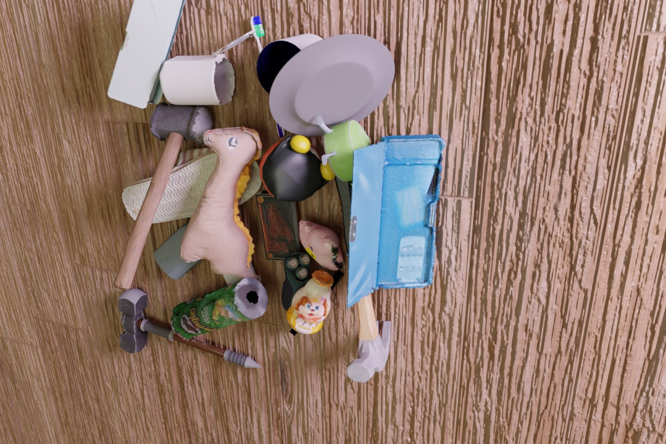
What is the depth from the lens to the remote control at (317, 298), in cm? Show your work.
Edges: (325, 271), (294, 335)
Real size across the view: about 12.3 cm
Apparent size = sqrt((325 - 294)^2 + (335 - 271)^2) = 71 px
Focal length: about 570 px
Distance = focal length * real size / apparent size = 570 * 12.3 / 71 = 98.7 cm
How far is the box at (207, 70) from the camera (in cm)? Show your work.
Edges: (162, 68), (254, 36)
Real size across the view: about 15.0 cm
Apparent size = sqrt((254 - 162)^2 + (68 - 36)^2) = 97 px
Distance = focal length * real size / apparent size = 570 * 15.0 / 97 = 88.1 cm
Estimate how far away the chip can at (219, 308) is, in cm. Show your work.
Edges: (170, 324), (267, 292)
Real size across the view: about 18.5 cm
Apparent size = sqrt((267 - 170)^2 + (324 - 292)^2) = 102 px
Distance = focal length * real size / apparent size = 570 * 18.5 / 102 = 103.4 cm
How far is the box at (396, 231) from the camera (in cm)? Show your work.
Edges: (400, 135), (389, 288)
Real size across the view: about 21.8 cm
Apparent size = sqrt((400 - 389)^2 + (288 - 135)^2) = 153 px
Distance = focal length * real size / apparent size = 570 * 21.8 / 153 = 81.2 cm
